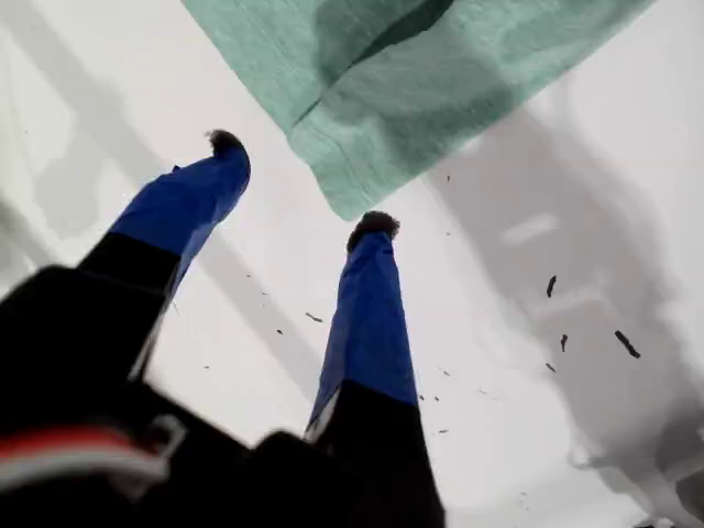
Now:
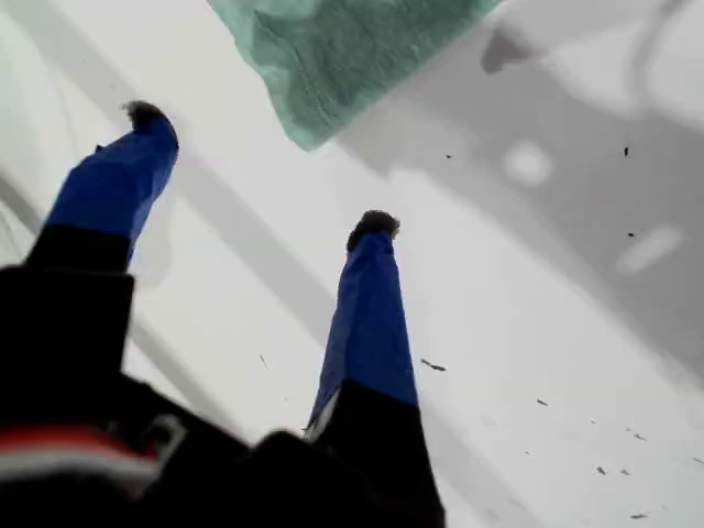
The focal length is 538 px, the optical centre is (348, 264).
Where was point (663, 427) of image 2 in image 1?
[472, 363]
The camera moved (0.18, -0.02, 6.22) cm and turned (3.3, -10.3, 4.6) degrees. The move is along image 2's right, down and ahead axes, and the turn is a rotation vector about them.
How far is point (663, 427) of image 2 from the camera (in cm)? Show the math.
Match in image 1: (472, 363)
Lens distortion: small
Without the rotation = (472, 363) rotated by (-3.3, 10.3, -4.6) degrees = (591, 388)
Disparity in x = 591 - 663 = -72 px
Pixels from centre = 591 - 348 = 243 px
Depth = (focal length * move right - pixels from centre * move ahead) / disparity = (538 * 0.18 - 243 * 6.22) / (-72) = (96.84 - 1511.46) / (-72) = -1414.62 / (-72) = 19.6 cm
